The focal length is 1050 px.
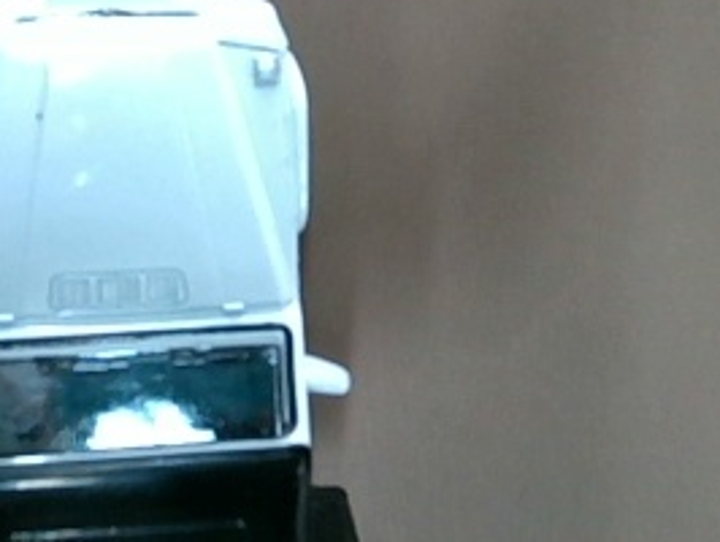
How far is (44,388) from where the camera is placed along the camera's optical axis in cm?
12.3

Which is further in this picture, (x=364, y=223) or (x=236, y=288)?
(x=364, y=223)

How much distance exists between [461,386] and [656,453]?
3.9 cm

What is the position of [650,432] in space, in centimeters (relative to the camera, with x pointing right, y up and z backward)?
(4.9, -2.7, -19.4)

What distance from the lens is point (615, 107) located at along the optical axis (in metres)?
0.173

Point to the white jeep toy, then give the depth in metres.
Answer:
[115,299], 0.127 metres

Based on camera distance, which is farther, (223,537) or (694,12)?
(694,12)

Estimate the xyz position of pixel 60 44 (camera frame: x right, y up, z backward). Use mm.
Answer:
(-36, 27, -121)

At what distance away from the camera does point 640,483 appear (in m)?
0.197

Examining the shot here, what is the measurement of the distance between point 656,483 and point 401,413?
4.9cm

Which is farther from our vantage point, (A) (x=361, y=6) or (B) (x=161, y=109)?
(A) (x=361, y=6)

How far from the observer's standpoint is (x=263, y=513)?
0.420 ft

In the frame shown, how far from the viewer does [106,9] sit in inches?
4.90

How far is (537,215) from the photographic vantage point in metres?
0.176

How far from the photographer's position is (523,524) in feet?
0.636

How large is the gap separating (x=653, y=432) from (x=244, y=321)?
0.303 ft

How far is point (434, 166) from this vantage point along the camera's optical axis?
0.553 feet
